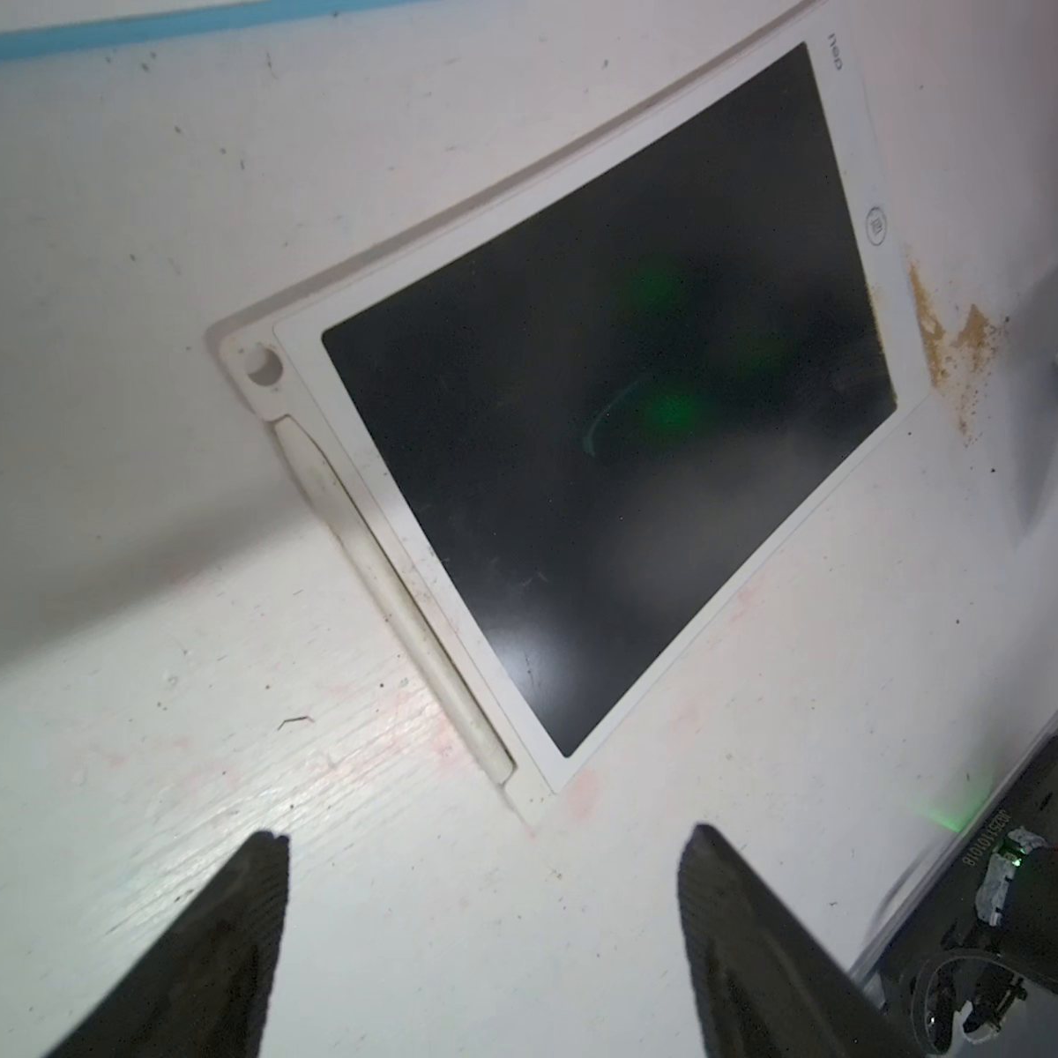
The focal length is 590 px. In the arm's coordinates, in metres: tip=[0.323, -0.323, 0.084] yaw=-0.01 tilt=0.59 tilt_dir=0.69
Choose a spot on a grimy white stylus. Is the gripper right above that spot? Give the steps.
Grimy white stylus: at (383, 585)
Spot straight below the gripper: (362, 691)
Error right in the picture ~ 0.006 m
Error up in the picture ~ 0.027 m
Picture right, in the arm's axes = (cos(yaw), sin(yaw)) = (cos(-0.01), sin(-0.01)) = (1.000, -0.010)
Picture up, in the arm's axes = (-sin(yaw), cos(yaw)) = (0.010, 1.000)
Move = error right * picture right + error up * picture up = 0.006 * (1.000, -0.010) + 0.027 * (0.010, 1.000) = (0.006, 0.027) m
New position = tip + move = (0.323, -0.323) + (0.006, 0.027) = (0.329, -0.296) m
Distance to move = sqrt(0.006**2 + 0.027**2) = 0.028 m
Lined up (within 0.02 m)? 0.028 >= 0.02, so no
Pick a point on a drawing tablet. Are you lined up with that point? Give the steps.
Drawing tablet: at (604, 395)
Spot straight below the gripper: (362, 691)
Error right in the picture ~ 0.079 m
Error up in the picture ~ 0.078 m
Picture right, in the arm's axes = (cos(yaw), sin(yaw)) = (cos(-0.01), sin(-0.01)) = (1.000, -0.010)
Picture up, in the arm's axes = (-sin(yaw), cos(yaw)) = (0.010, 1.000)
Move = error right * picture right + error up * picture up = 0.079 * (1.000, -0.010) + 0.078 * (0.010, 1.000) = (0.080, 0.077) m
New position = tip + move = (0.323, -0.323) + (0.080, 0.077) = (0.403, -0.246) m
Distance to move = sqrt(0.080**2 + 0.077**2) = 0.111 m
Lined up (within 0.02 m)? 0.111 >= 0.02, so no
